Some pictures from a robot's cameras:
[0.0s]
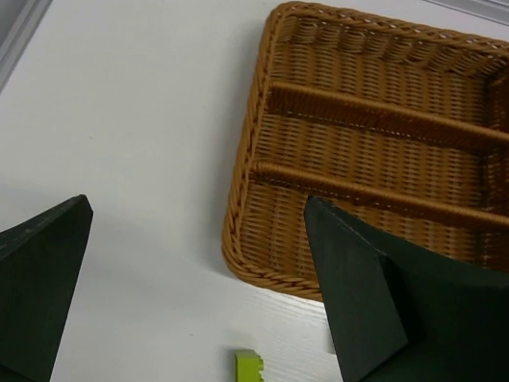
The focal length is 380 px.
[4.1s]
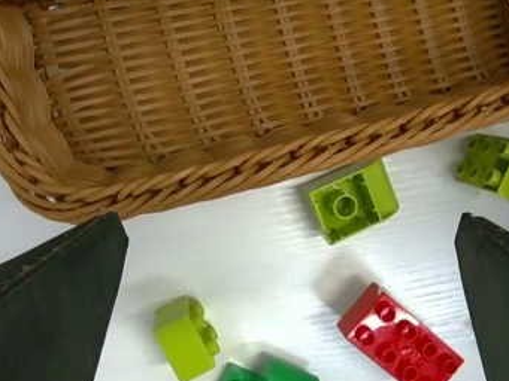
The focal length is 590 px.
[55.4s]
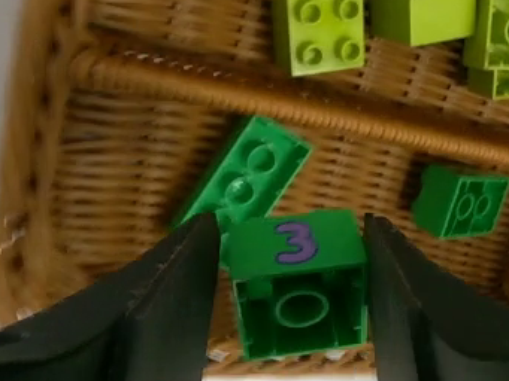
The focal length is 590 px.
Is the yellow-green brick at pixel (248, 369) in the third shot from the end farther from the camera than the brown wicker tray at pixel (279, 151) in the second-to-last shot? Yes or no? Yes
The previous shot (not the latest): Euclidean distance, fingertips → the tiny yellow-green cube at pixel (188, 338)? Around 0.168m
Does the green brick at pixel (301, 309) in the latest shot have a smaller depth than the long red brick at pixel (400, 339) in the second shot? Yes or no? Yes
